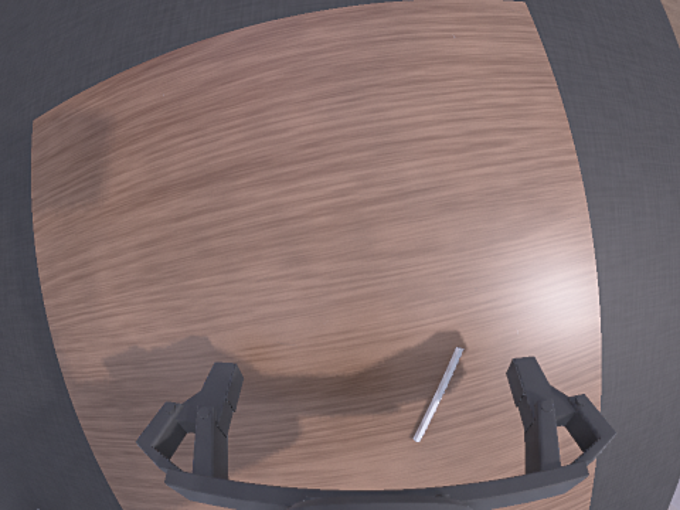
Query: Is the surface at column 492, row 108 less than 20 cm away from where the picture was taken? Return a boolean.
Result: True
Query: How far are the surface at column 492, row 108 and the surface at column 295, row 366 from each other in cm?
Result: 15.3 cm.
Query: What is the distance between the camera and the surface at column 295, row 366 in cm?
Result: 15.4 cm.
